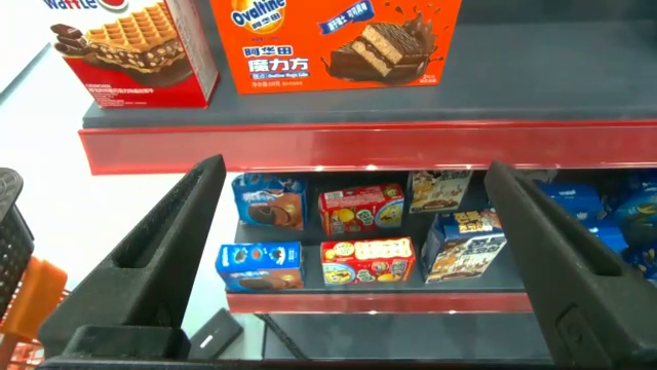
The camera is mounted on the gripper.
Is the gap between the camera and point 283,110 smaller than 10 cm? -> No
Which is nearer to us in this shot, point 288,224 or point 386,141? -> point 386,141
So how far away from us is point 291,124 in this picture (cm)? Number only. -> 26.9
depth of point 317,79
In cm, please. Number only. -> 27.9
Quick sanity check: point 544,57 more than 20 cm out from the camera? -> Yes
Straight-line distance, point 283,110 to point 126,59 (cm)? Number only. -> 12.0
